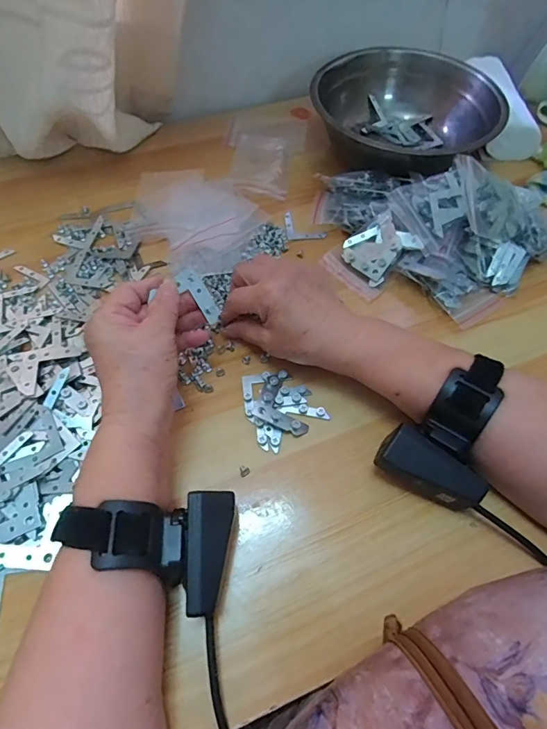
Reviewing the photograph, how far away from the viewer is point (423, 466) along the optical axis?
0.288m

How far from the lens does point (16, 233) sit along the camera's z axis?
1.476ft

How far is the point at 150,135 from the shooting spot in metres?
0.545

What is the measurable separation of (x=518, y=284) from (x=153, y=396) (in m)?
0.356

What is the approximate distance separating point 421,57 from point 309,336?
0.434m

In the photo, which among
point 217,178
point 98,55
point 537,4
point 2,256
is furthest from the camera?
point 537,4

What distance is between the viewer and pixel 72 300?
0.402 metres

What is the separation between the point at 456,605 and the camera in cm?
19.9

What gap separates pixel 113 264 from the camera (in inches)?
16.67

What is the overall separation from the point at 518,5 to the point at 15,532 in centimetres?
83.0

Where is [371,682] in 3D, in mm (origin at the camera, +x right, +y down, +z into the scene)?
(41, 131, 177)

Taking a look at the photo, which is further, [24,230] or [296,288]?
[24,230]

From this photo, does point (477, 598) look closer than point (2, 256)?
Yes

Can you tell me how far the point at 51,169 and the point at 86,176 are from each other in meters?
0.049

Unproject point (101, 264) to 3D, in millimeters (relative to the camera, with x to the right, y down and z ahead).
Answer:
(-170, -99, 423)

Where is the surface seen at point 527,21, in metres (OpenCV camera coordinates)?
(0.349, -0.469, 0.586)

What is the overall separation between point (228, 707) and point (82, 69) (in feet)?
1.686

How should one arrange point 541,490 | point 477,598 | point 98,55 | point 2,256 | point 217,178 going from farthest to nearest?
1. point 217,178
2. point 2,256
3. point 98,55
4. point 541,490
5. point 477,598

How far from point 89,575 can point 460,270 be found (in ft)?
1.264

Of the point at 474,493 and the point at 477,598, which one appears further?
the point at 474,493

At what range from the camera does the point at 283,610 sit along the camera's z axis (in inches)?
10.75

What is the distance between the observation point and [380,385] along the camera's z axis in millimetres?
313

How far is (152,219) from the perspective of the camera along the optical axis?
17.68 inches
